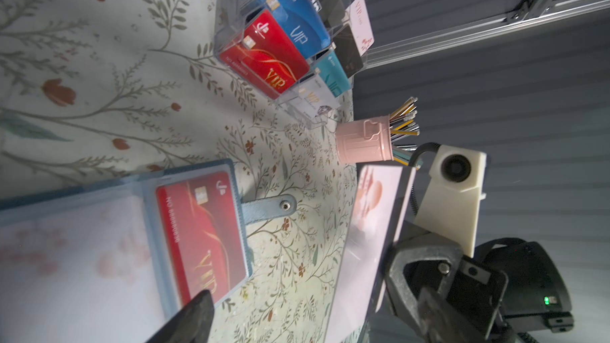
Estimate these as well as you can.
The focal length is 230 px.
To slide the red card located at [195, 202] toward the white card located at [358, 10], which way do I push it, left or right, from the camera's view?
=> right
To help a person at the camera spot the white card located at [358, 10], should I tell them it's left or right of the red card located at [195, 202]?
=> right
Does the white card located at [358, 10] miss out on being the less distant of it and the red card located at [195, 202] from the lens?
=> yes
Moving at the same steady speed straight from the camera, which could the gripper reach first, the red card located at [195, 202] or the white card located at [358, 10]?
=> the red card
